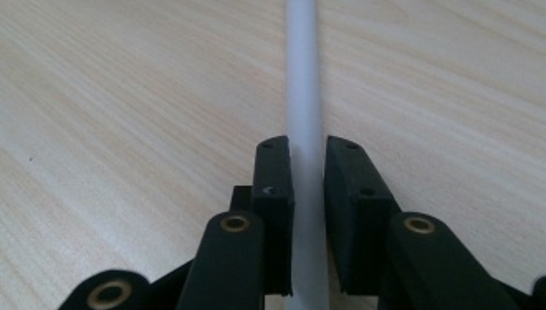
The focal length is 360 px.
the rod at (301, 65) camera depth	128 millimetres.
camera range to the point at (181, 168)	122 millimetres.
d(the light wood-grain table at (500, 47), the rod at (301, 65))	75 millimetres.
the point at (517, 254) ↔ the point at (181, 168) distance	104 millimetres.
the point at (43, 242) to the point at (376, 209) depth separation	46 millimetres.
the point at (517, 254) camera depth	103 millimetres.
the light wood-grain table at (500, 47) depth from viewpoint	132 millimetres.
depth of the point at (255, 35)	143 millimetres.
